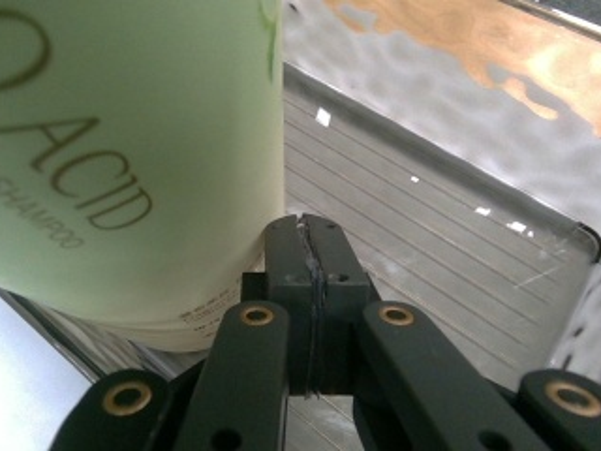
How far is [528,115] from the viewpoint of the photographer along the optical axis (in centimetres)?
15.6

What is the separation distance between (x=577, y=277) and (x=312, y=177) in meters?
0.11

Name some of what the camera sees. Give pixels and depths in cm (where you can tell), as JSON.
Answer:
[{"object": "green bottle", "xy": [55, 141]}, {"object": "ribbed tray floor", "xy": [447, 233], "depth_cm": 17.8}]

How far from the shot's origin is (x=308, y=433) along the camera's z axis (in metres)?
0.15

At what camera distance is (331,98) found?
0.664ft

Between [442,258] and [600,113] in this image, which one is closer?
[600,113]

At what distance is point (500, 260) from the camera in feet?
0.57

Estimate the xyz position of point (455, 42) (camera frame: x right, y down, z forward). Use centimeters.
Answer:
(5.5, -6.5, 15.0)

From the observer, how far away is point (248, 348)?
63 mm

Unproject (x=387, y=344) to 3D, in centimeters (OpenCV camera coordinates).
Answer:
(1.3, 1.9, 6.5)

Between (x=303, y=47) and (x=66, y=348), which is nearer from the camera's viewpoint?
(x=66, y=348)

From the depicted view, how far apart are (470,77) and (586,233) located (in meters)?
0.08

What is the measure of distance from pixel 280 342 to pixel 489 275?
0.437ft

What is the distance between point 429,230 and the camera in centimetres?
17.9

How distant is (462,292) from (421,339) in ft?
0.37

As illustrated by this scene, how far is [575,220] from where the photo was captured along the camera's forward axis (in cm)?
18.1

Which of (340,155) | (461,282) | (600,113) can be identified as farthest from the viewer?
(340,155)

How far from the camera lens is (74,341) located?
0.506ft
